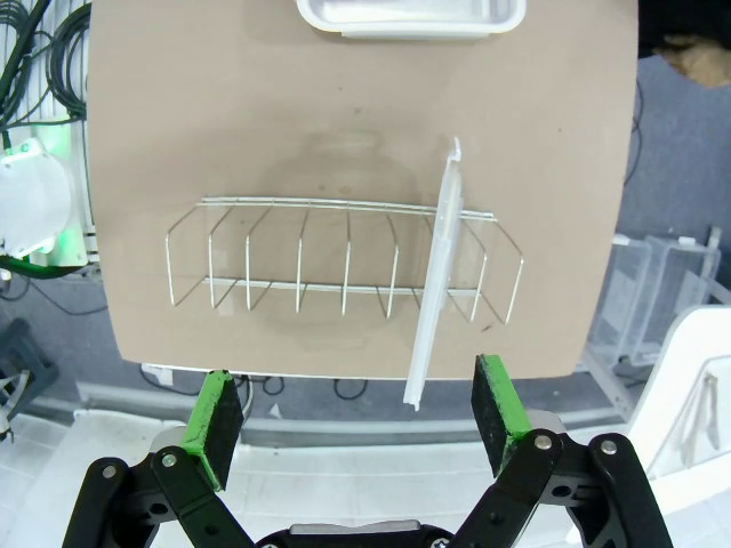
Operator: In three-dimensional space, how far apart are the spot at pixel (163, 513) and the spot at pixel (478, 202), in mm?
Robot: 383 mm
Operator: Between the spot at pixel (200, 91) and the spot at pixel (88, 407), what's the distance, in mm?
Robot: 1976 mm
Operator: So is the spot at pixel (137, 220) further from the camera than 900 mm, would you say? (yes/no)
Robot: No
Operator: Distance of the spot at pixel (88, 407) from the lens, in mm?
Robot: 1670 mm
Operator: The spot at pixel (426, 241) — depth, in mm?
Robot: 421 mm
